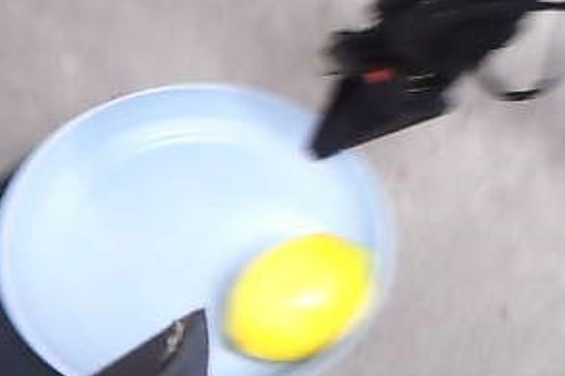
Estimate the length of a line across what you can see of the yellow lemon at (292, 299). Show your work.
Real span ≈ 9.8 cm
Edge pixels: (226, 333), (369, 262)
Apparent span = √((369 - 226)² + (333 - 262)²) = 160 px
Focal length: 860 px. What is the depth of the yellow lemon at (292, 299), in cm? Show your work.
Depth = focal length × real span / apparent span = 860 × 9.8 / 160 = 52.7 cm
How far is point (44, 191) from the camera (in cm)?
56.9
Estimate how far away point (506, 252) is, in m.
0.628
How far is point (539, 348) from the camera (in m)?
0.579
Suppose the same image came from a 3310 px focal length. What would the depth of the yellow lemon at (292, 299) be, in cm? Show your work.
Depth = focal length × real span / apparent span = 3310 × 9.8 / 160 = 202.7 cm
